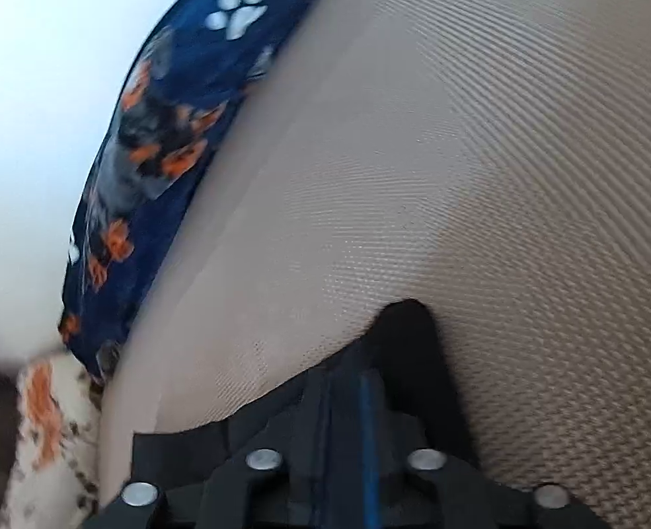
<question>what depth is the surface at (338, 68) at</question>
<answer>approximately 26.6 centimeters</answer>
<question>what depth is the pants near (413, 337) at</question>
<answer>approximately 12.9 centimeters</answer>
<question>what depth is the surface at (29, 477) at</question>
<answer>approximately 67.9 centimeters</answer>
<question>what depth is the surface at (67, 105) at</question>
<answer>approximately 52.1 centimeters</answer>
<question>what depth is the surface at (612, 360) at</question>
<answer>approximately 7.9 centimeters</answer>
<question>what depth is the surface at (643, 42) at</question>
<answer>approximately 8.6 centimeters</answer>
